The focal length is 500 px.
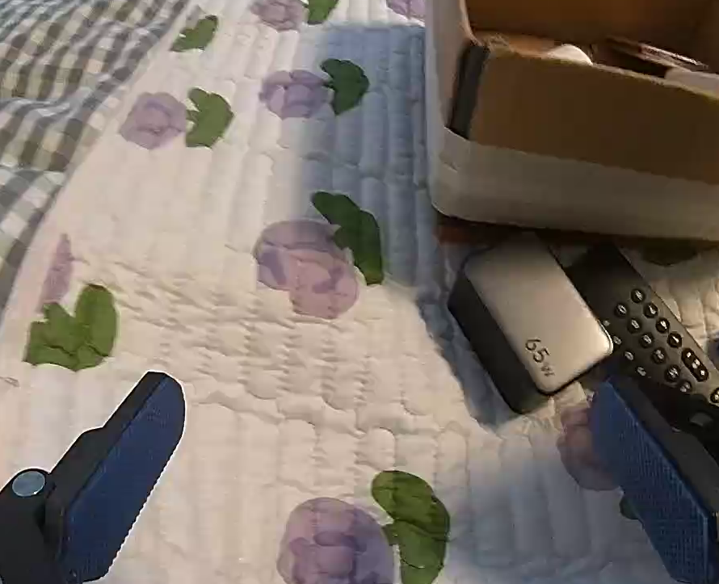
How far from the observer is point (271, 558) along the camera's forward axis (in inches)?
5.80

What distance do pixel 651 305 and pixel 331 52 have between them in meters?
0.236

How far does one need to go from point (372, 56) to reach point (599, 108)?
0.181m

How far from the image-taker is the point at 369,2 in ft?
1.050

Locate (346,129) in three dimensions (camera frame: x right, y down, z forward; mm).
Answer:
(-7, -85, 252)

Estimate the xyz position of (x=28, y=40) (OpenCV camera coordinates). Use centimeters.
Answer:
(-22.2, -15.6, 24.2)

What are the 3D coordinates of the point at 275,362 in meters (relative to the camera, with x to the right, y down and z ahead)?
(-0.031, 0.026, 0.181)

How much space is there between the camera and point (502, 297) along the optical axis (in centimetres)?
19.1

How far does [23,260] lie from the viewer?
0.146 m

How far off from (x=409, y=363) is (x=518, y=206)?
7.8 centimetres

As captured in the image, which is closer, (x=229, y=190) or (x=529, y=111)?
(x=529, y=111)

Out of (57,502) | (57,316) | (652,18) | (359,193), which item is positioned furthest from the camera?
(652,18)

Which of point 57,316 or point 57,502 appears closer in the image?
point 57,502

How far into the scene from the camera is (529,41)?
0.980 ft

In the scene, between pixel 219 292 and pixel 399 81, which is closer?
pixel 219 292

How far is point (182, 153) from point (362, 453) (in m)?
0.153

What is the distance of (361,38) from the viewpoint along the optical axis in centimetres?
29.6

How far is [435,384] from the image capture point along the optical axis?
19.6 cm

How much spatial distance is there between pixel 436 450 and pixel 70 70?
0.935 feet

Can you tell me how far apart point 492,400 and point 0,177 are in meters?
0.220

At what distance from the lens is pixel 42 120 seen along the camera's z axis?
0.663 ft

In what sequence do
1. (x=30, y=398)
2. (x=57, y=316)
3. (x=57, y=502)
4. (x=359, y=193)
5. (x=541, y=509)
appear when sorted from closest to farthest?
(x=57, y=502) < (x=30, y=398) < (x=57, y=316) < (x=541, y=509) < (x=359, y=193)

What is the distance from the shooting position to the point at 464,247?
0.232 meters
